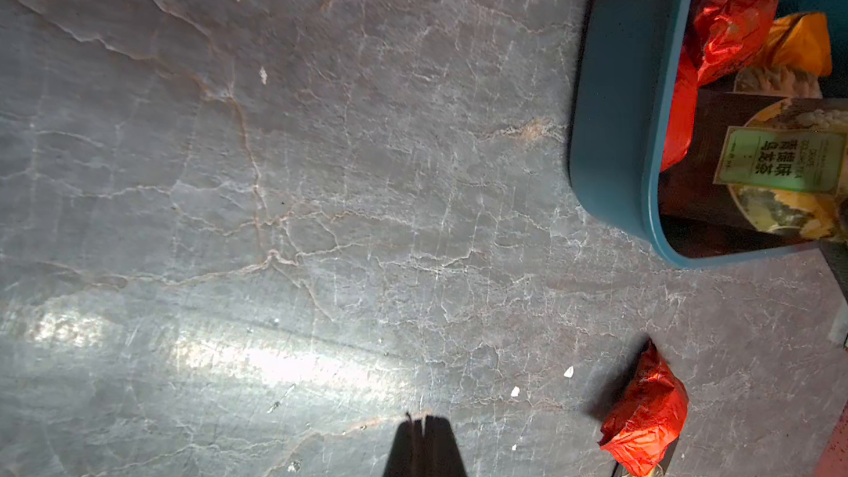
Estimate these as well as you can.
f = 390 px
What is the length of the red sachet @ (x=643, y=426) at its widest or tallest, whichever is longer?
[A] 0.01m
[B] 0.04m
[C] 0.08m
[D] 0.02m
C
Let me know the depth of the red sachet @ (x=643, y=426).
[A] 0.17m
[B] 0.28m
B
